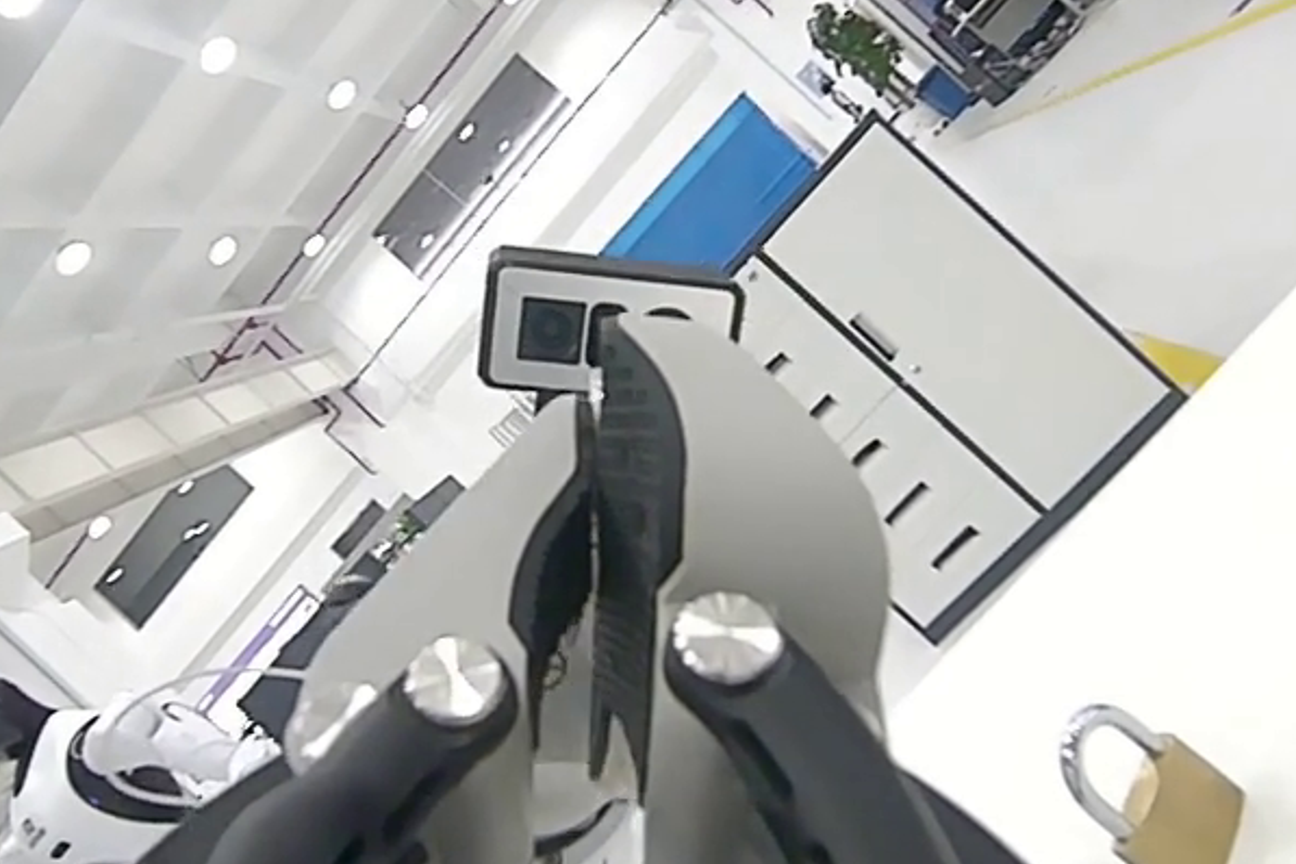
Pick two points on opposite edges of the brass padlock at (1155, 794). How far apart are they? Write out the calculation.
Physical size ≈ 4.1 cm
Edges: (1113, 845), (1192, 750)
Size in pixels = √((1192 − 1113)² + (845 − 750)²) = 124 px
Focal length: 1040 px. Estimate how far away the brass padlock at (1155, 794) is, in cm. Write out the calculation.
Distance = focal length × physical size / size in pixels = 1040 × 4.1 / 124 = 34.4 cm
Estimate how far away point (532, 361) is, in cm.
26.2
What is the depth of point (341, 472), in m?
6.375
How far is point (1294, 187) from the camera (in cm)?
237.0
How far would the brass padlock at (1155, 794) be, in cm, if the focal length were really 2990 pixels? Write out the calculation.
Distance = focal length × physical size / size in pixels = 2990 × 4.1 / 124 = 98.9 cm
